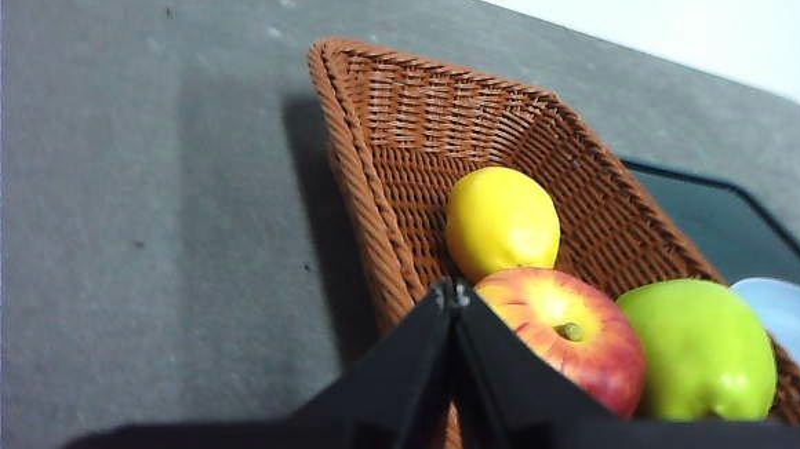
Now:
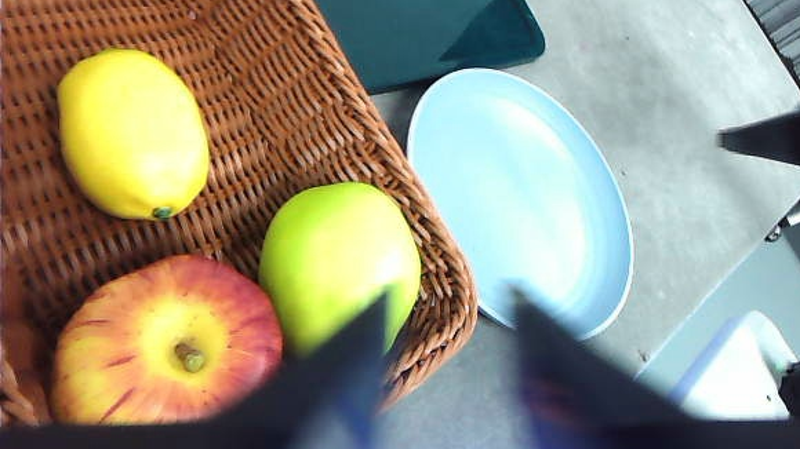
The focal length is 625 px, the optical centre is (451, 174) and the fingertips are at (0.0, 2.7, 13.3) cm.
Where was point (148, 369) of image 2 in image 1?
[537, 317]
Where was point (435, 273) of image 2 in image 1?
[787, 402]
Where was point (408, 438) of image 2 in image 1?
out of view
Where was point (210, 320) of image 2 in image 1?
[584, 309]
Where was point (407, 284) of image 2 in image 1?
[768, 363]
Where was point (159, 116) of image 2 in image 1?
[529, 201]
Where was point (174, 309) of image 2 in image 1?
[554, 291]
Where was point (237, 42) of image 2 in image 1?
[564, 212]
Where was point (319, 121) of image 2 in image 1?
[641, 262]
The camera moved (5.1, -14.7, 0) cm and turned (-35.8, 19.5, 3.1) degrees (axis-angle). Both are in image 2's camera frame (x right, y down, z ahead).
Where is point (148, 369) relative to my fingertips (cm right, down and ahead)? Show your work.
Match in image 1: (537, 317)
Lens distortion: small
Without the rotation = (537, 317) rotated by (35.8, -19.5, -3.1) degrees = (310, -94)
Shift in y = -94 - 369 = -463 px
Pixels from centre = -94 - 174 = -268 px
Depth = (focal length · move down - pixels from centre · move ahead) / shift = (625 · (-14.7) - (-268) · 0) / (-463) = (-9187.5 - 0) / (-463) = -9187.5 / (-463) = 19.8 cm
Right of the camera = (x - centre x) · depth / focal length = (148 - 451) · 19.8 / 625 = -9.6 cm
Down from the camera = (y - centre y) · depth / focal length = (369 - 174) · 19.8 / 625 = 6.2 cm
Offset = (right, down, depth) - fingertips = (-9.6, 6.2, 19.8) - (0.0, 2.7, 13.3) = (-9.6, 3.5, 6.5) cm
Between the fingers? no
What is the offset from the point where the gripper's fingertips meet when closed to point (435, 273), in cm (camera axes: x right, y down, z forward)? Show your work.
Match in image 1: (787, 402)
Lens distortion: small
Without the rotation = (787, 402) rotated by (35.8, -19.5, -3.1) degrees = (539, -20)
Shift in y = -20 - 273 = -293 px
Pixels from centre = -20 - 174 = -194 px
Depth = (focal length · move down - pixels from centre · move ahead) / shift = (625 · (-14.7) - (-194) · 0) / (-293) = (-9187.5 - 0) / (-293) = -9187.5 / (-293) = 31.4 cm
Right of the camera = (x - centre x) · depth / focal length = (435 - 451) · 31.4 / 625 = -0.8 cm
Down from the camera = (y - centre y) · depth / focal length = (273 - 174) · 31.4 / 625 = 5.0 cm
Offset = (right, down, depth) - fingertips = (-0.8, 5.0, 31.4) - (0.0, 2.7, 13.3) = (-0.8, 2.3, 18.1) cm
Between the fingers? no
